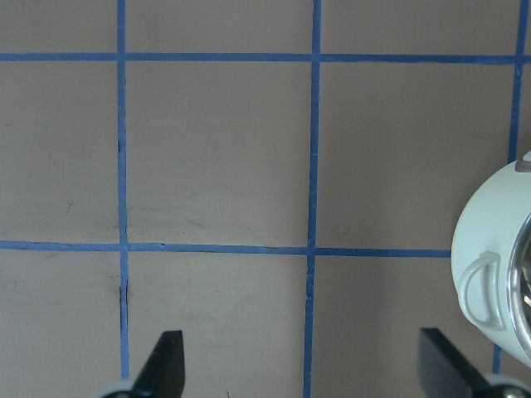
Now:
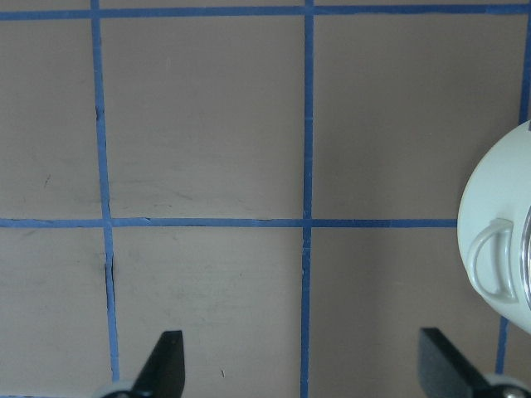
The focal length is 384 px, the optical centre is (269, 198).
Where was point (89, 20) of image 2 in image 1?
[115, 62]
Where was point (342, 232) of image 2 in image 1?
[343, 260]
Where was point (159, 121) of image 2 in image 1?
[176, 154]
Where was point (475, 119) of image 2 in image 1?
[467, 158]
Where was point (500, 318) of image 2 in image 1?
[493, 346]
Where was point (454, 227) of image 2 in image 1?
[448, 257]
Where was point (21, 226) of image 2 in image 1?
[42, 249]
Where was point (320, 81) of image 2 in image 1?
[325, 121]
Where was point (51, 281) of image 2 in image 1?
[67, 302]
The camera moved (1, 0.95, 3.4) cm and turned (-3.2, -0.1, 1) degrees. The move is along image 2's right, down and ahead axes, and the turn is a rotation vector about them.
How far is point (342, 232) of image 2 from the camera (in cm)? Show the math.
Same point in image 1: (343, 260)
Lens distortion: small
Corrected for the turn = (343, 260) rotated by (3.2, 0.1, -1) degrees = (344, 237)
Parallax in y = 237 - 232 = 5 px, too small to triangulate
Depth by eye: about 45.1 cm
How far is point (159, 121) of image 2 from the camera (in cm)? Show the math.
Same point in image 1: (176, 154)
Lens distortion: small
Corrected for the turn = (176, 154) rotated by (3.2, 0.1, -1) degrees = (175, 134)
Parallax in x = 175 - 159 = 16 px
Pixels from centre = 175 - 269 = -94 px
Depth = (focal length * move right - pixels from centre * move ahead) / parallax = (384 * 1 - (-94) * 3.4) / 16 = (384 - (-319.6)) / 16 = 703.6 / 16 = 44.0 cm
